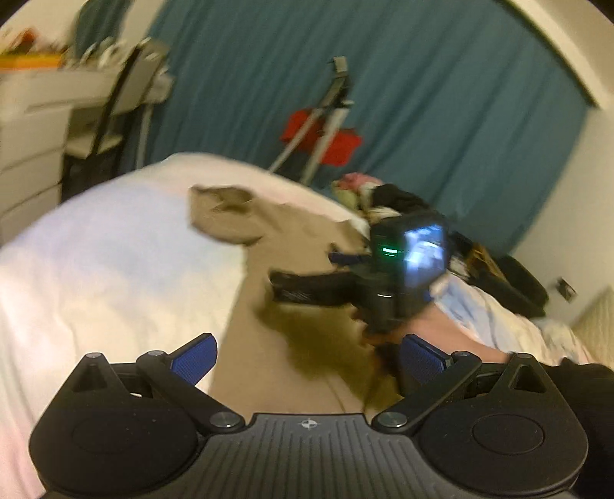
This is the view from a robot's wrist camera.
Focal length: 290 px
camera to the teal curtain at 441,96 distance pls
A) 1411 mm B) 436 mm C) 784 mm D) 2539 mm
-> A)
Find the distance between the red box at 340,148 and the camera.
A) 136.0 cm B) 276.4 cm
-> A)
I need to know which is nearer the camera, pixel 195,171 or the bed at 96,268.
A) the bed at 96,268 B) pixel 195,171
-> A)
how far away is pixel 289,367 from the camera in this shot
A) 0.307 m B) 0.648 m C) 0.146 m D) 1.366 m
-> A)
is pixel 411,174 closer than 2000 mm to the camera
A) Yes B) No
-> A)
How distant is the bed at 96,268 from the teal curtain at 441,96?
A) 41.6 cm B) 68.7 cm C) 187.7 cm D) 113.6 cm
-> C)
